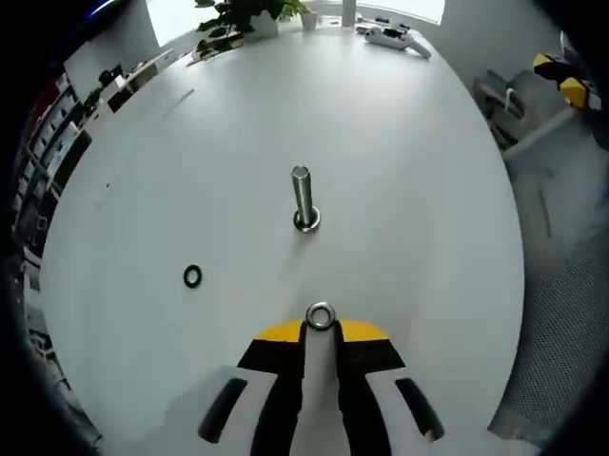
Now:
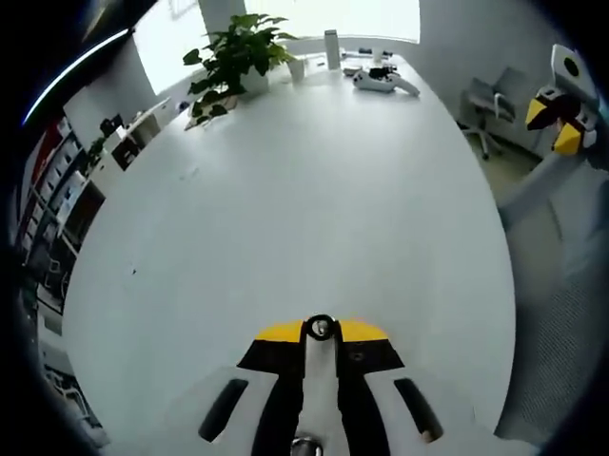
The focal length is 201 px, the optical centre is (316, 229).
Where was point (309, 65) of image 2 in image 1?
[323, 22]
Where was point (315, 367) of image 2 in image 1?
[285, 276]
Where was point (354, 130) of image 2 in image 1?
[360, 67]
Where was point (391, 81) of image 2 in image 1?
[403, 41]
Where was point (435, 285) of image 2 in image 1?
[439, 201]
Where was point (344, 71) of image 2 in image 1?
[357, 29]
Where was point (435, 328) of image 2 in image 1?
[441, 249]
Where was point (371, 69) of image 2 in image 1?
[385, 29]
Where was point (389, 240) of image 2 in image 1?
[388, 148]
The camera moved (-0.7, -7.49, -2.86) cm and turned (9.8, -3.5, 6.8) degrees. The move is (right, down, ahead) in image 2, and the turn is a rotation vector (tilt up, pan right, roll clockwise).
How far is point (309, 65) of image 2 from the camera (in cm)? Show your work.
Match in image 1: (323, 22)
Lens distortion: too large to triangulate
Depth by eye ≈ 85.8 cm
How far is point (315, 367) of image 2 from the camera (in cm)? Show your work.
Match in image 1: (285, 276)
Lens distortion: too large to triangulate
Depth by eye ≈ 16.1 cm
